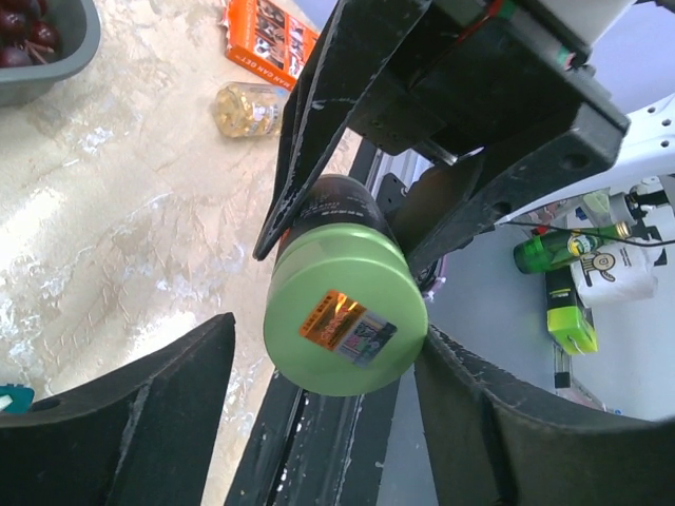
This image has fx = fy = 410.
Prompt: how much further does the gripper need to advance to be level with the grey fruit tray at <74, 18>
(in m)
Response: About 0.237 m

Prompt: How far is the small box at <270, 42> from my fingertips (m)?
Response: About 0.421 m

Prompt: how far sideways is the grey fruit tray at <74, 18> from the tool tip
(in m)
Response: Left 0.181 m

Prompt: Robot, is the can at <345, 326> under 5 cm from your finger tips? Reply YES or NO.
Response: YES

